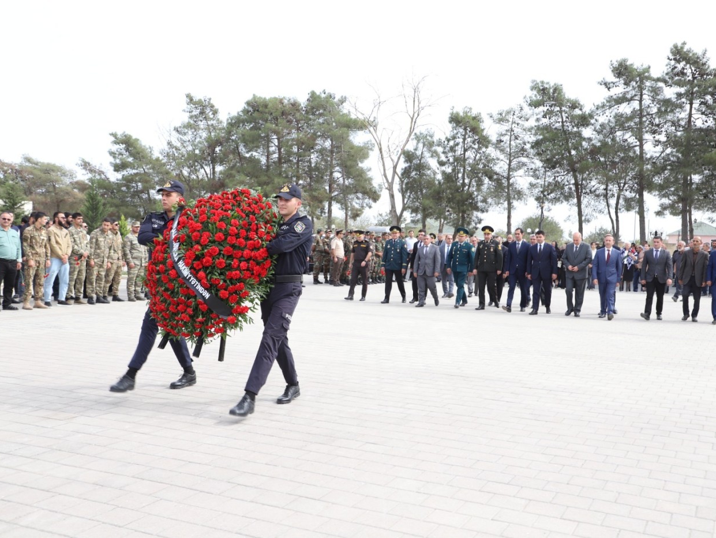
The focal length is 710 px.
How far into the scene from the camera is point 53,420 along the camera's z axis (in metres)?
5.55

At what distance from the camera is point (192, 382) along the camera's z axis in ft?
23.0

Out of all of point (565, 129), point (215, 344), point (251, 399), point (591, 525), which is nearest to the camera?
point (591, 525)

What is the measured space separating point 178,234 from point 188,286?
1.51 feet

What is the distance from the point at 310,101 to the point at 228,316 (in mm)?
45896

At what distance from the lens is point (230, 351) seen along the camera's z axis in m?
9.22

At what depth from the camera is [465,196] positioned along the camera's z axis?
51.9 meters

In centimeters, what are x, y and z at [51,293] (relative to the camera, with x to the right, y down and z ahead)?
(-660, 52, 1541)

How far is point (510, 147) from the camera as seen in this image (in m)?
50.8

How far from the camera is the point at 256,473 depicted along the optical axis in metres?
4.41

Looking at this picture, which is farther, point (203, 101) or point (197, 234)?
point (203, 101)

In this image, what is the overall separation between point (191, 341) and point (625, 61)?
40.5 m

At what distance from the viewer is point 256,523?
363cm

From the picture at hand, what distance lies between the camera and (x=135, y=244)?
16.4 metres

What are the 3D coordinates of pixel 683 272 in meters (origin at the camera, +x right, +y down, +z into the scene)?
(7.51, 0.08, 16.19)

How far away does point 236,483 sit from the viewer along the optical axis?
4.22 metres

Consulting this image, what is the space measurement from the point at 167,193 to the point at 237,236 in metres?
0.98

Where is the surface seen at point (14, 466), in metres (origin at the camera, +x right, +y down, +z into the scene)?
(-2.13, 1.22, 4.44)

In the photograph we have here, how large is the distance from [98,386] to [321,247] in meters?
20.0

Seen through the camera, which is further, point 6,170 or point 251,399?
point 6,170

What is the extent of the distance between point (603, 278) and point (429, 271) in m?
4.08

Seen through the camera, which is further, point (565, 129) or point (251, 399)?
point (565, 129)

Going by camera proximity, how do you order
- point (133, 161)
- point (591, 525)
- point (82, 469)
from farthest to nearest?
1. point (133, 161)
2. point (82, 469)
3. point (591, 525)
